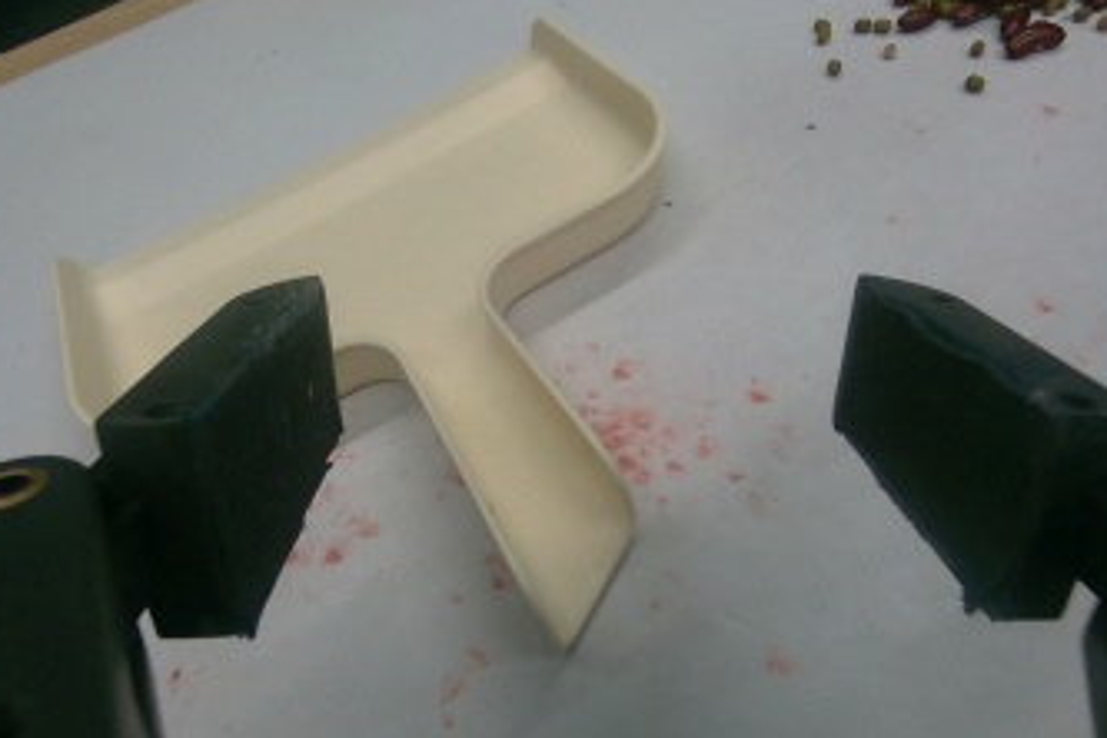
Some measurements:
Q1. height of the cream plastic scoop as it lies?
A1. approx. 1.6 centimeters

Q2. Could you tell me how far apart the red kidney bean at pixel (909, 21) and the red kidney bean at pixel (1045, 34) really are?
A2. approx. 3.9 centimeters

